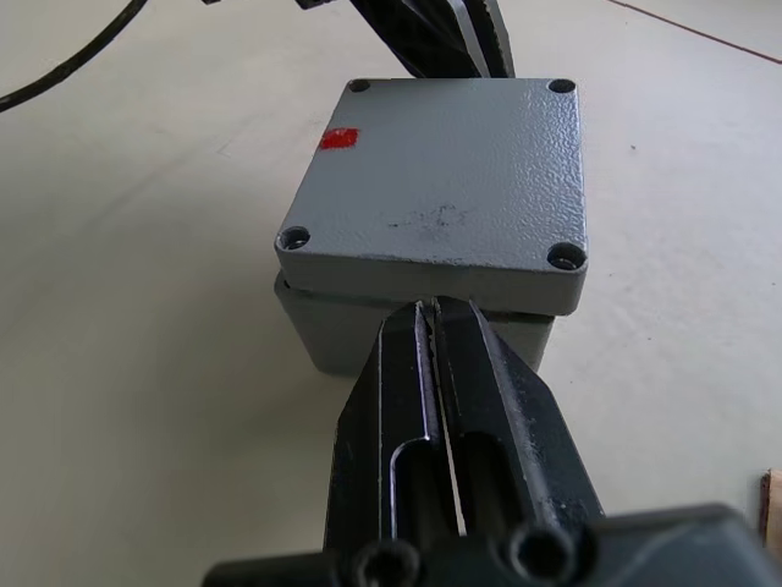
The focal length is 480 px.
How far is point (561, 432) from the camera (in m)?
0.064
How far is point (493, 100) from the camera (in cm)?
13.0
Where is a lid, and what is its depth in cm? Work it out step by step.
Position in the image: (440, 196)
Endpoints: (296, 196), (583, 196)
Apparent span = 583 − 296 = 287 px
True span ≈ 6.7 cm
Distance = focal length × true span / apparent span = 480 × 6.7 / 287 = 11.2 cm
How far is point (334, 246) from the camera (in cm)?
10.6
